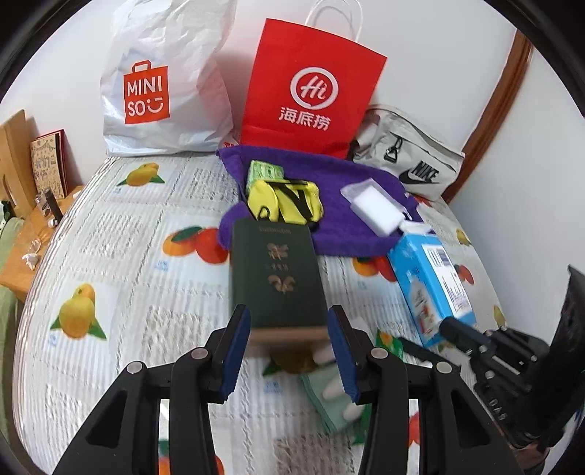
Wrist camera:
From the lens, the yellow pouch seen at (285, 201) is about 11.7 inches away.
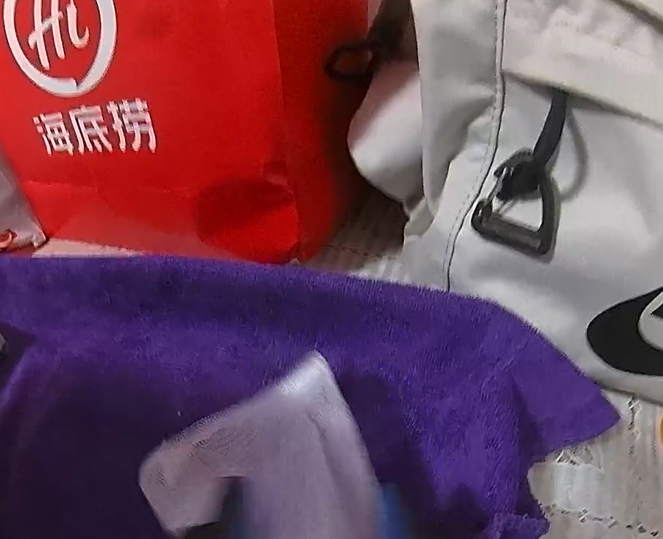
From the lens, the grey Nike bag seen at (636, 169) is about 5.2 inches away.
